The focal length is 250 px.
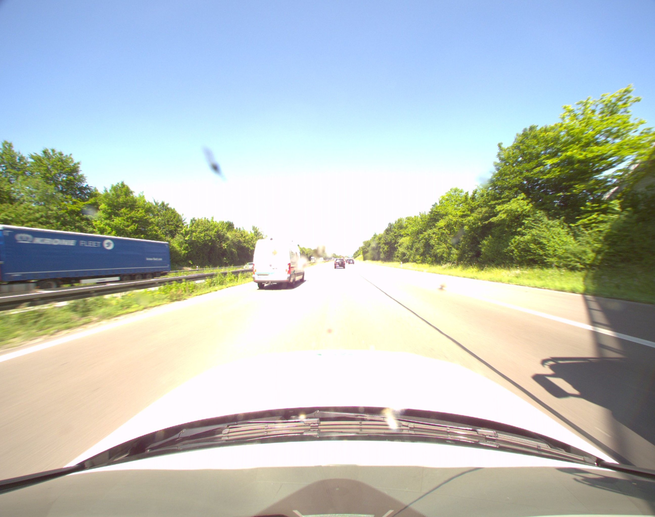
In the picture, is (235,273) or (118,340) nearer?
(118,340)

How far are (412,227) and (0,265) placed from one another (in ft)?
152

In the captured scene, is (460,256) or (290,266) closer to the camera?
(290,266)

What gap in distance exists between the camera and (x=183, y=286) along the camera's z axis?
11218mm

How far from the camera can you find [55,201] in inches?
1046

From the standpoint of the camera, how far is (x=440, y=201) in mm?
37695

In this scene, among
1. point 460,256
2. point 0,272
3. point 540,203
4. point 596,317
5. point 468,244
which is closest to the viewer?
point 596,317

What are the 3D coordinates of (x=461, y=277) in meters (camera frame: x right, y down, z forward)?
(10.33, 1.59, 19.56)

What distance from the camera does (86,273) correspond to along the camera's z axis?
1818cm

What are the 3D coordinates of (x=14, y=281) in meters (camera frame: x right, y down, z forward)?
(-18.37, 1.37, 14.17)

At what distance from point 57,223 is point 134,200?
10674 millimetres

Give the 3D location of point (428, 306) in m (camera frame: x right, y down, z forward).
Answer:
(3.02, 1.54, 7.72)

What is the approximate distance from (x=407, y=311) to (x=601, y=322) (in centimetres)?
423

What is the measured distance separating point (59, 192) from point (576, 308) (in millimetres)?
48300

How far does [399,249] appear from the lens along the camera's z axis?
49.4 m

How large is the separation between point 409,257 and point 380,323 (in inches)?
1700

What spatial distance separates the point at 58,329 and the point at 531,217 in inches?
948

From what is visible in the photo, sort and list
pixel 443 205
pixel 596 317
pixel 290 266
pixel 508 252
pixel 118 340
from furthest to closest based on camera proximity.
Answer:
pixel 443 205 → pixel 508 252 → pixel 290 266 → pixel 596 317 → pixel 118 340

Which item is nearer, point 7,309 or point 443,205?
point 7,309

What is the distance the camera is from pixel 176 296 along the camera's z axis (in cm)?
940

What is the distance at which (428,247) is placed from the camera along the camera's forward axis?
37.3m

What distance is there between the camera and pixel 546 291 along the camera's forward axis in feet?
35.8

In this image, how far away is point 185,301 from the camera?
933 cm
